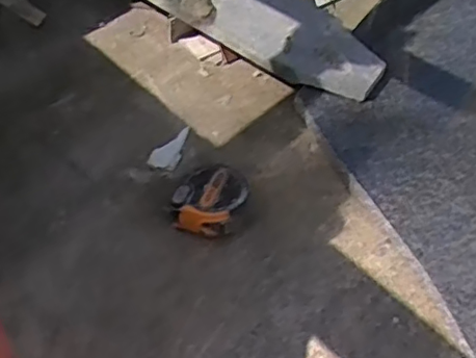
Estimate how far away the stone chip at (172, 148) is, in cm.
67.2
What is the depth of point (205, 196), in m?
0.591
